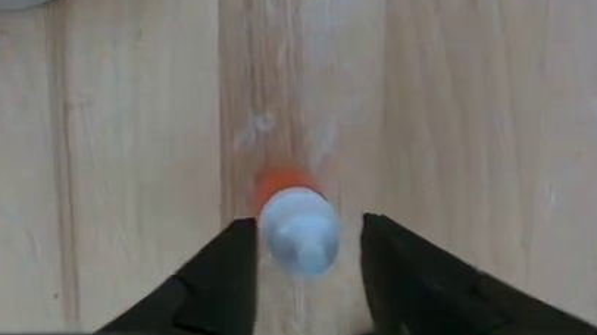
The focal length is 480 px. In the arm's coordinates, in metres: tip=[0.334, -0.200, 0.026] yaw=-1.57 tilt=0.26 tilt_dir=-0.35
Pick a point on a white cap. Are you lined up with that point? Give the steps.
White cap: pixel (297, 221)
Where the gripper would land: (305, 227)
Error right in the image ≈ -0.003 m
Error up in the image ≈ 0.004 m
Image right, in the arm's axes = (cos(yaw), sin(yaw)) = (cos(-1.57), sin(-1.57)) = (0.001, -1.000)
Image up, in the arm's axes = (-sin(yaw), cos(yaw)) = (1.000, 0.001)
Move = error right × image right + error up × image up = -0.003 × (0.001, -1.000) + 0.004 × (1.000, 0.001) = (0.004, 0.003) m
Target = tip + move = (0.334, -0.200) + (0.004, 0.003) = (0.338, -0.197) m
Distance to move = √(0.004² + 0.003²) = 0.005 m
Lined up (within 0.02 m)? 0.005 < 0.02, so yes
